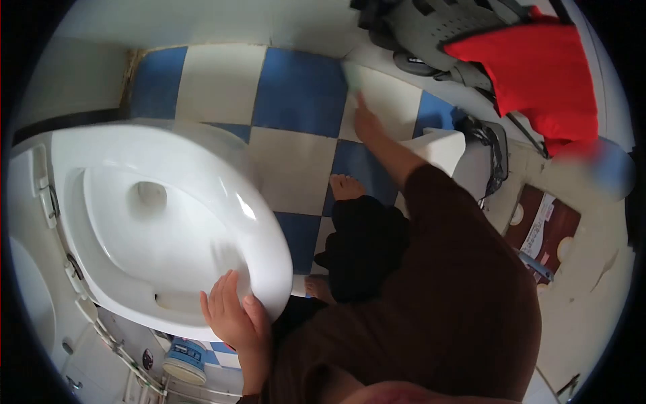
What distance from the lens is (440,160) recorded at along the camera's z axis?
0.468 meters

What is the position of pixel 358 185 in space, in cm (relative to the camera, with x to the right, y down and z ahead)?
(10.3, -4.3, 61.9)

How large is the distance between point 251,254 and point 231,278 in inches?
3.45

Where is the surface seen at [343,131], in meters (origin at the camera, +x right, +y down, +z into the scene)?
(0.057, -0.195, 0.574)

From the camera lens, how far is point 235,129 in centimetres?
50.6

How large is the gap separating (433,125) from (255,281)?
0.690m

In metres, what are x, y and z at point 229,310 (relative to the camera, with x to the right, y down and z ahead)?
(-0.130, 0.152, 0.233)

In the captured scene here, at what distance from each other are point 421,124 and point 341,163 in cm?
30.4

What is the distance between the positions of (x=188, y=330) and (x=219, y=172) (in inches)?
12.98

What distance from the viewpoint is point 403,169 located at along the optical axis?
1.243 ft

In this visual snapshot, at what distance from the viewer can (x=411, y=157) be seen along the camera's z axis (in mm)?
378

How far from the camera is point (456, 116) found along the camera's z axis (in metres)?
0.604

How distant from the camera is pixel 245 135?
0.527m

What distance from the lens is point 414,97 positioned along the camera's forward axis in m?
0.562

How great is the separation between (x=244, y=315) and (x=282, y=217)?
40.9cm

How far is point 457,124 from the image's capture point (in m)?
0.611

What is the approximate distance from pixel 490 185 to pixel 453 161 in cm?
26.7

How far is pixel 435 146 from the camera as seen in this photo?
46.2cm
